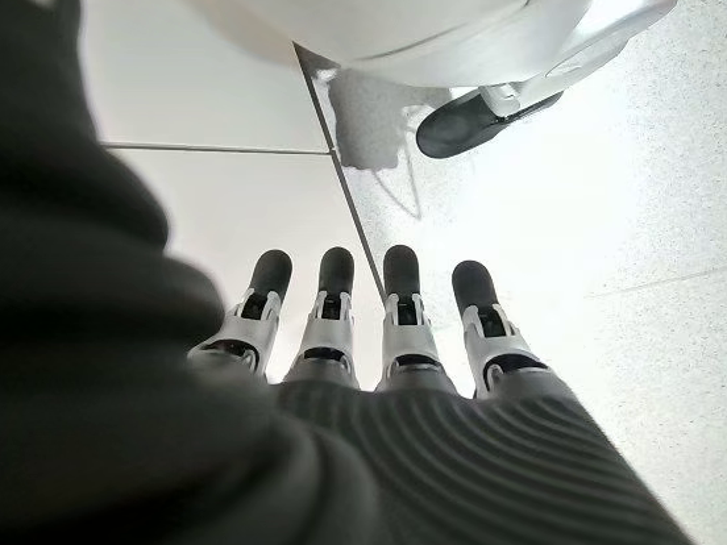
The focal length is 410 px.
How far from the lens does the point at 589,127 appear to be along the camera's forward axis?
541 millimetres

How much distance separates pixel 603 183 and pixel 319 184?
0.37m

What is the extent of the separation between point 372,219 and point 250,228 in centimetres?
30.3

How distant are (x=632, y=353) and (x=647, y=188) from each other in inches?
8.47

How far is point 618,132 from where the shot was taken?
53.7cm

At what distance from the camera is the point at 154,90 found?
0.25 meters

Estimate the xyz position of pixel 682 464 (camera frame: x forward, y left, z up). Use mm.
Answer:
(605, -419, -249)

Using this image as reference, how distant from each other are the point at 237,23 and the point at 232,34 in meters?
0.02

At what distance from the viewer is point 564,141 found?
550 millimetres

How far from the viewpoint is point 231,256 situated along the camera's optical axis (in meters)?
0.28

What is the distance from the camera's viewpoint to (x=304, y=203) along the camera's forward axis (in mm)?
417

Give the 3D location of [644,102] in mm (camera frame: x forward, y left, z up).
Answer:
(527, -342, 210)

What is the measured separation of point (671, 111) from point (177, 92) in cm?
56.2

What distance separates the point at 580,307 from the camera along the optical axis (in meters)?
0.58

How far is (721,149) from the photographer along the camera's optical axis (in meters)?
0.52

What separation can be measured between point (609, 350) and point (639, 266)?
11.8 centimetres

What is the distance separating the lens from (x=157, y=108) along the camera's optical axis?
244 millimetres

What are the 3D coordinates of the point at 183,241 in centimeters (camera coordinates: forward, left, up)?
(23.8, 10.4, 1.8)
